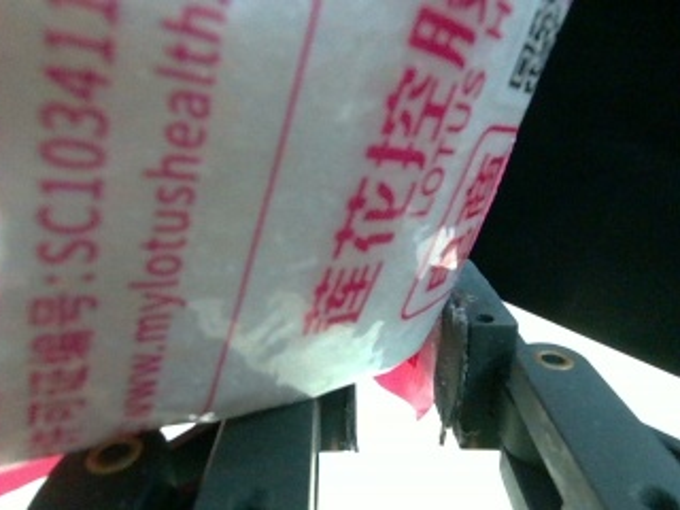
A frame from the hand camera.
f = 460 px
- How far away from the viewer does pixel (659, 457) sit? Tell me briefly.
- Looks like 2.1 inches.
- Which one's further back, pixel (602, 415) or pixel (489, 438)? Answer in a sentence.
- Pixel (489, 438) is further away.
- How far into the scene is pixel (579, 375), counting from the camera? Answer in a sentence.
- The camera is 2.7 inches from pixel (579, 375).
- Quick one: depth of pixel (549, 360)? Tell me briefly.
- Approximately 2.9 inches.
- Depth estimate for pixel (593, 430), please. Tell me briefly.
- Approximately 2.3 inches.
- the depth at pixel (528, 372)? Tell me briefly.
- About 2.7 inches.
